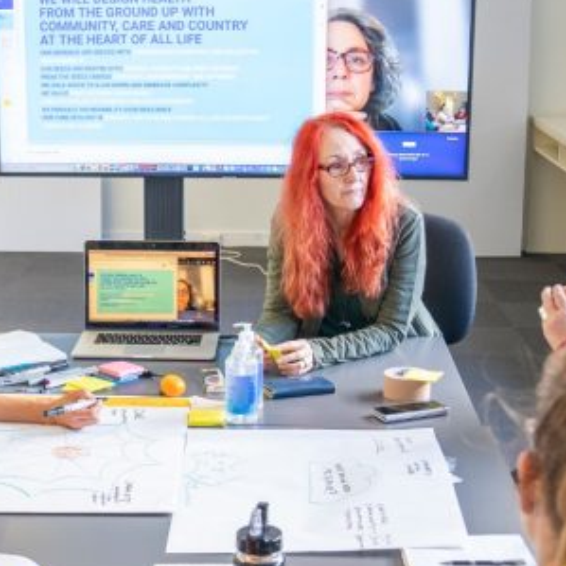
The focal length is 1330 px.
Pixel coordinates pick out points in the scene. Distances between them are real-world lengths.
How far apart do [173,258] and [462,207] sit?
169 inches

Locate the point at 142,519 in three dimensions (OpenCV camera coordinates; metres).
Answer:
(-0.23, 0.38, 2.12)

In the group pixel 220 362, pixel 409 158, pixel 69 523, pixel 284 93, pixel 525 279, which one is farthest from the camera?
pixel 525 279

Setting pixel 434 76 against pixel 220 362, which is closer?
pixel 220 362

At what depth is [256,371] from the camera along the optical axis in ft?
8.53

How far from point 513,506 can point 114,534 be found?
654 millimetres

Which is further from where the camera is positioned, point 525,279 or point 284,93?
point 525,279

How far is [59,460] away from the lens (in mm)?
2369

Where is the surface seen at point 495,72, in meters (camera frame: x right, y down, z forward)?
(1.08, -1.07, 7.10)

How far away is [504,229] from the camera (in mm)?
7247

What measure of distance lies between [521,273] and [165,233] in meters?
3.51

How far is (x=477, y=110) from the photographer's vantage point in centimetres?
708

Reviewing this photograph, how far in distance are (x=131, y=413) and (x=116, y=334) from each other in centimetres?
53

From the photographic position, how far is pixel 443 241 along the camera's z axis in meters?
3.66

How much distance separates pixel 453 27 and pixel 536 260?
2.61 metres

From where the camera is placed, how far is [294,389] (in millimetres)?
2765

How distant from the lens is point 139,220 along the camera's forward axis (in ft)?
24.2

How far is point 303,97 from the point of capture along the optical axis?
3.65 metres

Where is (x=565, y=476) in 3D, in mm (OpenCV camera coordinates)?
(228, 157, 1091)

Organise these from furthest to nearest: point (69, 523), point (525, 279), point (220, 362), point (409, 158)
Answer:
point (525, 279), point (409, 158), point (220, 362), point (69, 523)

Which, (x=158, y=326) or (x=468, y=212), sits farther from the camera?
(x=468, y=212)

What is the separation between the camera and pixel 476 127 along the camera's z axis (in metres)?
7.08

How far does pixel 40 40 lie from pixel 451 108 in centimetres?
148
